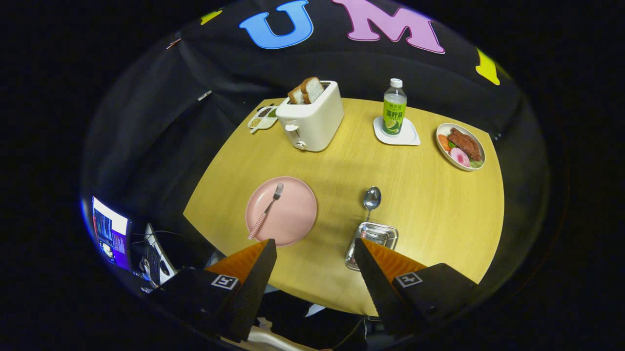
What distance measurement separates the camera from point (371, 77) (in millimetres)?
484

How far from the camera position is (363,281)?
281 millimetres

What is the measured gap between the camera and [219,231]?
1.435 ft

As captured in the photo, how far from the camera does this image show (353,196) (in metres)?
0.387

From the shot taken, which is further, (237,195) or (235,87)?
(235,87)

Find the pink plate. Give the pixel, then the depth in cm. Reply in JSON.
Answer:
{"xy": [292, 220], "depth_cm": 39.4}

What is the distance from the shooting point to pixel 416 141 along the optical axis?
15.89 inches

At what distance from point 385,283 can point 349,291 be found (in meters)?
0.297

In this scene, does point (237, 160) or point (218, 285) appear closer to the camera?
point (218, 285)

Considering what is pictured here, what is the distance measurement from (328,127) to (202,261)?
162.7cm

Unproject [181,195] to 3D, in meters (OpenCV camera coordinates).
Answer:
(-0.923, 0.107, 0.800)

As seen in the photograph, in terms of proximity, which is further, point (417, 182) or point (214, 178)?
point (214, 178)

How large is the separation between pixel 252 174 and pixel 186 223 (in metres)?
0.896

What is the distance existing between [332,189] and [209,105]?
1067 mm

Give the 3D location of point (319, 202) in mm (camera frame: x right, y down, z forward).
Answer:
(7, 60, 405)

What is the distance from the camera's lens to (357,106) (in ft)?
1.881

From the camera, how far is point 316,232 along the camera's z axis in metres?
0.369

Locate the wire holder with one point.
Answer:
[375,238]

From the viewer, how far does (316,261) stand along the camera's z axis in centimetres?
33.5

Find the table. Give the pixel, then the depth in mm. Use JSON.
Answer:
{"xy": [415, 204], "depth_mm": 329}

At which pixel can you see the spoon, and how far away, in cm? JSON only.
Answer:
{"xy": [371, 199], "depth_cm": 33.2}
